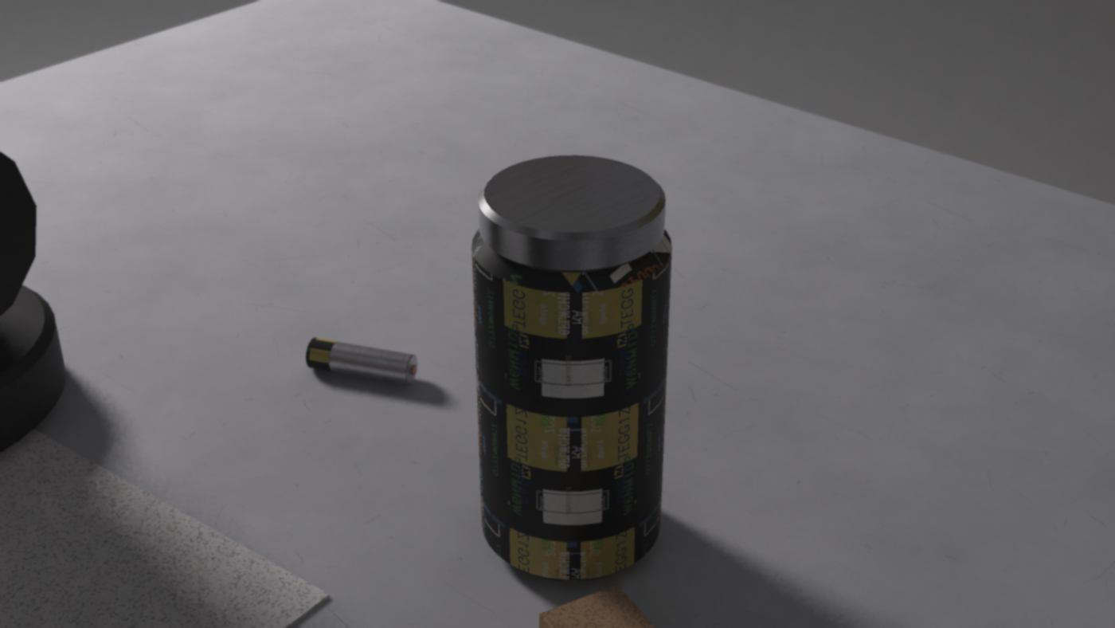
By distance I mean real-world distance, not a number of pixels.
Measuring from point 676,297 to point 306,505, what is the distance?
0.23 meters

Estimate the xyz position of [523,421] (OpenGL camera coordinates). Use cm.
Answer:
(-1.2, -3.8, -52.1)

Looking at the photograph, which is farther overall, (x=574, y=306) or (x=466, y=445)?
(x=466, y=445)

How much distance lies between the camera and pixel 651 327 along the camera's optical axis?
1.679ft

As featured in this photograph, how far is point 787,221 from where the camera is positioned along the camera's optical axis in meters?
0.82

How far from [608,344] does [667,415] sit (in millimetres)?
159

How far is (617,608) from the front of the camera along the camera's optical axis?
51.8cm

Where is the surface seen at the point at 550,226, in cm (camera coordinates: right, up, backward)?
(-0.2, 2.9, -48.7)

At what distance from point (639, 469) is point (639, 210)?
10.0 centimetres

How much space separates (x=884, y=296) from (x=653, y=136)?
0.22 metres

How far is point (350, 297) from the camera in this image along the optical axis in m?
0.75

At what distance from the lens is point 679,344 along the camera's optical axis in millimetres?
706

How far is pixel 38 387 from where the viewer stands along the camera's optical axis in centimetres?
63.8

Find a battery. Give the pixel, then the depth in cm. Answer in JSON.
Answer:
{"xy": [361, 361], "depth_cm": 67.3}

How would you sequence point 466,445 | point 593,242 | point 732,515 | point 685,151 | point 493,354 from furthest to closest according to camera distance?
point 685,151 → point 466,445 → point 732,515 → point 493,354 → point 593,242

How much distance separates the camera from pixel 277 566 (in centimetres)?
56.6

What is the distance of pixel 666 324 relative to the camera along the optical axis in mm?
525
